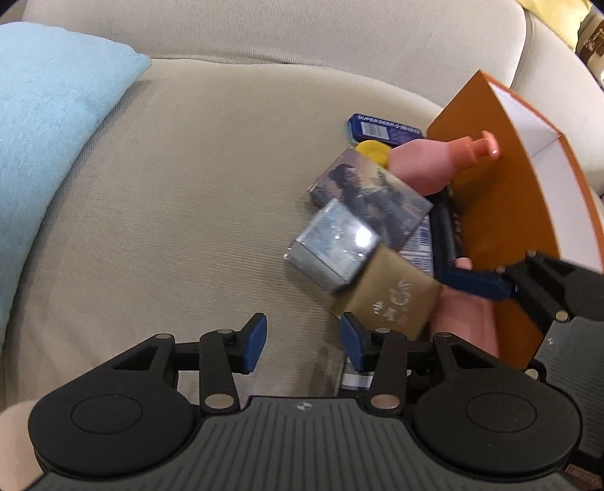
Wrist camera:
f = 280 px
(1) Please report the distance between the lens and the orange box located at (499,196). [cm] Number only.
Solution: 19.6
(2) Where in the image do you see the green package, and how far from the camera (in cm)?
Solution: not found
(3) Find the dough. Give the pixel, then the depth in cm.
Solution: can't see any dough
